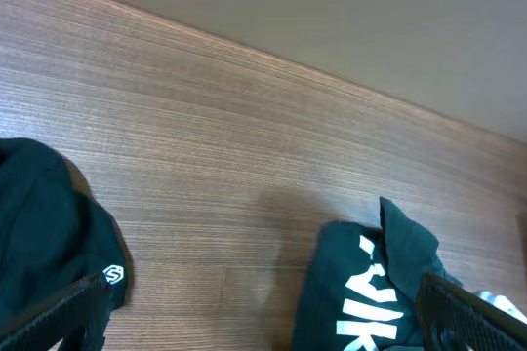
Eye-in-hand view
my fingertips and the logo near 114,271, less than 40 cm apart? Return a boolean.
True
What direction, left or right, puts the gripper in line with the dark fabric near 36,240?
Left
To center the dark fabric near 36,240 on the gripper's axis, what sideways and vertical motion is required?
Left 18.8 cm, down 8.9 cm
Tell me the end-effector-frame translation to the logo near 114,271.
Left 13.9 cm, down 13.5 cm, forward 15.1 cm
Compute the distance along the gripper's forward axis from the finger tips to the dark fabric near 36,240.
13.7 cm
